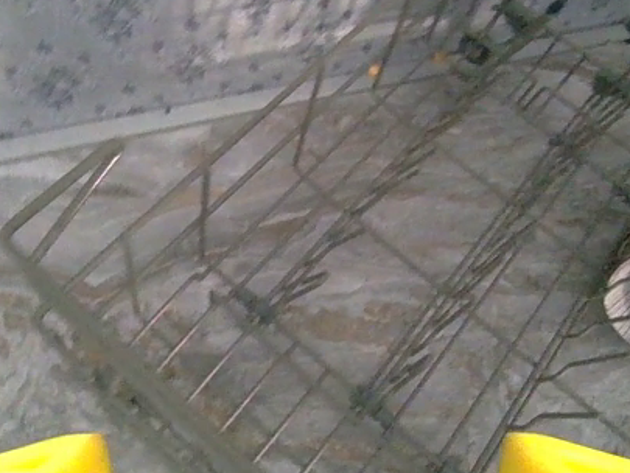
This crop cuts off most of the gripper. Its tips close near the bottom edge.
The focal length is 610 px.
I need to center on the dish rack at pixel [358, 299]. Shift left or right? Right!
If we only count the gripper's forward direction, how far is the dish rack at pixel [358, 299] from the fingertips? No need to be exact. Roughly 14 inches.
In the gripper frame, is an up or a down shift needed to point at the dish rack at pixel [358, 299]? Down.
